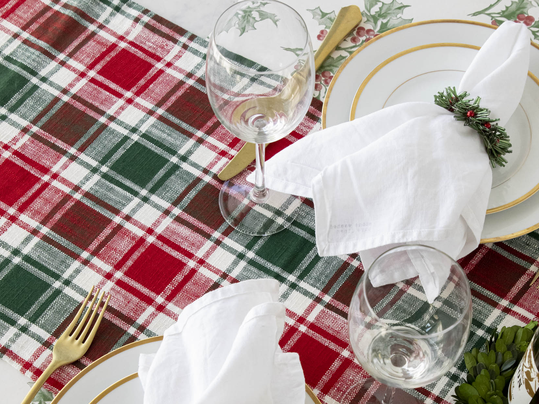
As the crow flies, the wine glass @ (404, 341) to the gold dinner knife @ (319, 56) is thirty-eight centimetres.
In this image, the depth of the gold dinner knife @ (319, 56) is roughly one hundred four centimetres.
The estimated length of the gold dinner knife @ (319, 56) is twenty-three centimetres.
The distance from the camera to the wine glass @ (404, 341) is eighty centimetres.
